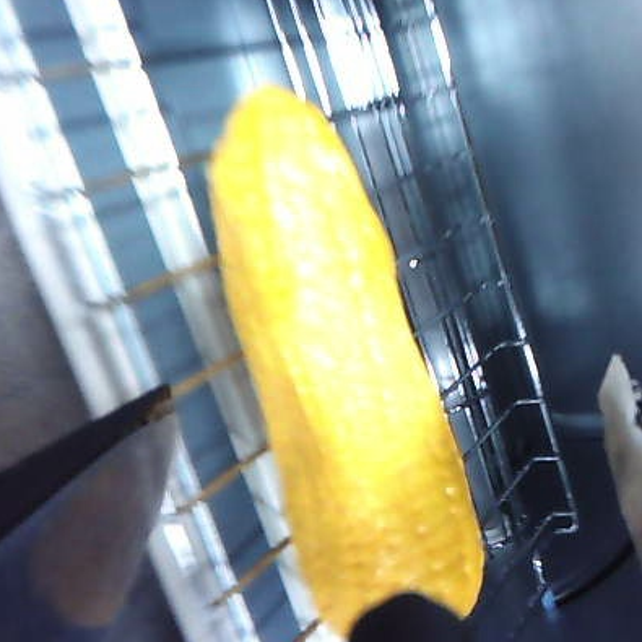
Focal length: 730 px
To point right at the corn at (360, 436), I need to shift 8 millimetres left and 25 millimetres down.
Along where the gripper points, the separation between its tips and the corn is 26 millimetres.
